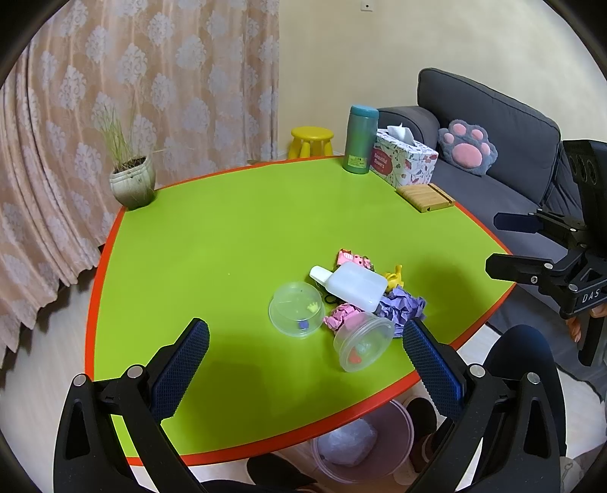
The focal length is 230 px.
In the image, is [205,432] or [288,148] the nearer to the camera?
[205,432]

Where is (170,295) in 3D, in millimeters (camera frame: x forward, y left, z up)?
(250, 167, -47)

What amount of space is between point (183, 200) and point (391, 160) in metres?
0.441

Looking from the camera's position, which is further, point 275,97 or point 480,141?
point 275,97

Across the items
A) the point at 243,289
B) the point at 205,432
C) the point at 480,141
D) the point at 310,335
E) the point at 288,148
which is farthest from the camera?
the point at 288,148

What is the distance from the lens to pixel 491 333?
0.717 meters

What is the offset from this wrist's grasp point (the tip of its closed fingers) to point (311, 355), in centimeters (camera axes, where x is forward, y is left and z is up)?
(8.4, -0.5, -6.1)

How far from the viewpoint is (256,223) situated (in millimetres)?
356

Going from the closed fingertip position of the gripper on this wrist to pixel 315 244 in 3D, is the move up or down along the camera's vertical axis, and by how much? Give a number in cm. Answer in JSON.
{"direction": "up", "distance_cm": 5.3}

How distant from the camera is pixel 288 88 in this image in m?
1.278

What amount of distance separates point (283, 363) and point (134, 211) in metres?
0.415

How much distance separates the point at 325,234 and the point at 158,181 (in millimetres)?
924

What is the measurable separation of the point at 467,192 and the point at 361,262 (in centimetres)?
59.6

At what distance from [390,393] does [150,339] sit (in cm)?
25.8

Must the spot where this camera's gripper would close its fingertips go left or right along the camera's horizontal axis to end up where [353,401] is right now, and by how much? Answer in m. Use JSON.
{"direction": "right", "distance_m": 0.044}

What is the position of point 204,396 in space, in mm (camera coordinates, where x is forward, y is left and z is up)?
(174, 95, -130)

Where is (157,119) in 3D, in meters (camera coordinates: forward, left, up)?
(0.706, 0.629, 0.580)

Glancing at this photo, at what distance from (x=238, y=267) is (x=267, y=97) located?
47.80 inches

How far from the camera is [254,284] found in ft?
0.898

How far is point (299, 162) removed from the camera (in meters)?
0.539

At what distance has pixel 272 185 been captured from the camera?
1.459ft

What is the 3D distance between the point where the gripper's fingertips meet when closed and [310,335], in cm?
11.0

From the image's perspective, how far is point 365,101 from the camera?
1290 millimetres

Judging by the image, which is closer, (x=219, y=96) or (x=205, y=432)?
(x=205, y=432)

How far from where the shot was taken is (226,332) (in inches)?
8.89

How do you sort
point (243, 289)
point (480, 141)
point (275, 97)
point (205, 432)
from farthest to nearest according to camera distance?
point (275, 97) > point (480, 141) > point (243, 289) > point (205, 432)

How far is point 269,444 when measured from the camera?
0.150 meters
